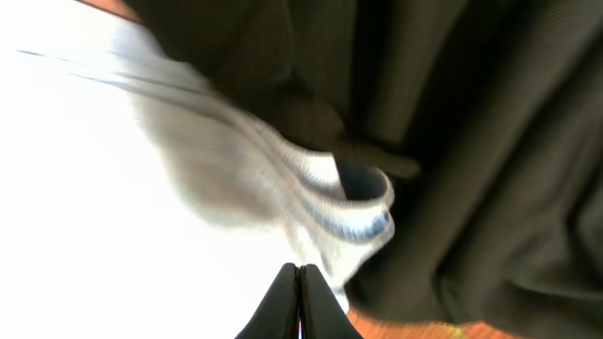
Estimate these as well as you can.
If this image were displayed mirrored, would the part of the black garment at pixel x=453, y=83 show up on the right or left half? Format: JSON
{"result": "left"}
To look directly at the fabric at pixel x=164, y=199, should a person sharing the camera's viewpoint turn right or left? Format: JSON
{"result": "left"}
